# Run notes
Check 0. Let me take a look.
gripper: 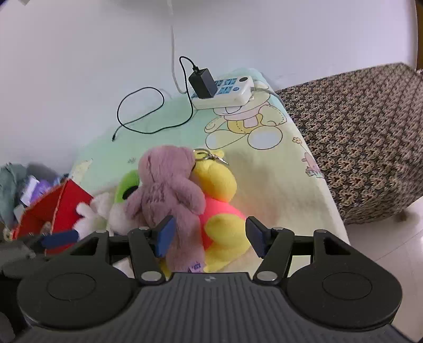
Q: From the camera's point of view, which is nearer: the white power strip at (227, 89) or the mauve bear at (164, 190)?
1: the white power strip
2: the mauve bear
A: 2
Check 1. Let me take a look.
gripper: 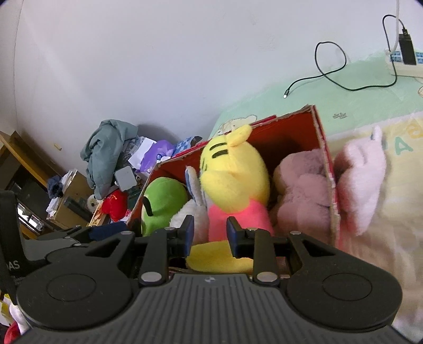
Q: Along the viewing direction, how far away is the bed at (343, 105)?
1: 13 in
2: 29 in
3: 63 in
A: 1
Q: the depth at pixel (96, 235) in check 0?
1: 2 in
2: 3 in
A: 2
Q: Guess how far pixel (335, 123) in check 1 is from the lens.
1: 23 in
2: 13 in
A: 2
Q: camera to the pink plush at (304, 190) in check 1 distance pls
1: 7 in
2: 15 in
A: 1
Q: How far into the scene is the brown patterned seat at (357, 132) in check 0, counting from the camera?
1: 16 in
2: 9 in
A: 1
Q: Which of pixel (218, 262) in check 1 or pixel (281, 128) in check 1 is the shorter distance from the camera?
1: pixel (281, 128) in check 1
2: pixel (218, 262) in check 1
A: 2
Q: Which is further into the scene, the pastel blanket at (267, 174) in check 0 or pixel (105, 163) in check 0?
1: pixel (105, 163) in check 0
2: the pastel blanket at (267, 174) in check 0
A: 1
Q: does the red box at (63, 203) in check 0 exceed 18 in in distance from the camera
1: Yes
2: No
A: 2
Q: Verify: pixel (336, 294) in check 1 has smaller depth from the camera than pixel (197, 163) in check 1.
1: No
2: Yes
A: 2
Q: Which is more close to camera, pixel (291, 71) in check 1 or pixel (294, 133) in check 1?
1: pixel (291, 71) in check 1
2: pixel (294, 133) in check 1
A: 2
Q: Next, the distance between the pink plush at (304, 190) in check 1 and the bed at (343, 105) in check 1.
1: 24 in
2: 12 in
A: 2
